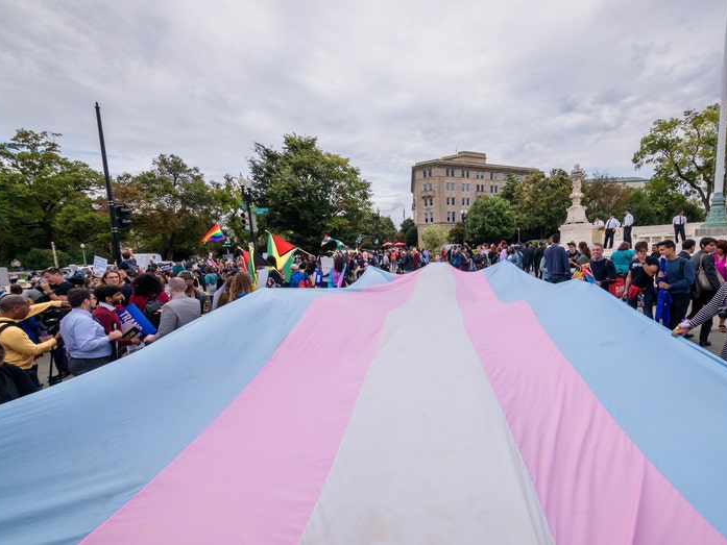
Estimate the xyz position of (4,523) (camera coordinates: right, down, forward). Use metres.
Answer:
(-1.59, 1.13, 1.73)

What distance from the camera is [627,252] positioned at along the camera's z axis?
272 inches

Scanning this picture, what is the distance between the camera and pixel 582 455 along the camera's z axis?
5.71 feet

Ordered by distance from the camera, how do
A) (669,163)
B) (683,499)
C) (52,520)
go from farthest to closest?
(669,163)
(52,520)
(683,499)

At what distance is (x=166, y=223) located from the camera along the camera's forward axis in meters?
38.6

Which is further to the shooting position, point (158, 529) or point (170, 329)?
point (170, 329)

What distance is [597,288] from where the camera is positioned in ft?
10.9

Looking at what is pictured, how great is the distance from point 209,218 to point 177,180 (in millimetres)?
5144

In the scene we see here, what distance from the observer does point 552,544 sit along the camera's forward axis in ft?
4.52

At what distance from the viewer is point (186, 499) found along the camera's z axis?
1.82 meters

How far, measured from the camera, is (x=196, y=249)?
44880 mm

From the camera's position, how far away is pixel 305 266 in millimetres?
15351

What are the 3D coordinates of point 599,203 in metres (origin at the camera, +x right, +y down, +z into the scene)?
(30.18, -8.81, 38.25)

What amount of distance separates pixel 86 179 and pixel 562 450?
45172 mm

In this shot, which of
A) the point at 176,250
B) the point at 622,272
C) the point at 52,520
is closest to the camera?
the point at 52,520

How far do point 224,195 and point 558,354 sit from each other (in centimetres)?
4270

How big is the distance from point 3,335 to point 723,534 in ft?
17.7

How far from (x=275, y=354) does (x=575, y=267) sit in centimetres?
946

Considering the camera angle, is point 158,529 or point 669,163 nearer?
point 158,529

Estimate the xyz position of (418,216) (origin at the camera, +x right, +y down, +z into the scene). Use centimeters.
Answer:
(1235, -1208, 6945)

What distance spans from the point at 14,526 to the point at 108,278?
526 centimetres

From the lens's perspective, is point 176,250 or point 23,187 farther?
point 176,250

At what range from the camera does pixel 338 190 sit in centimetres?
2857
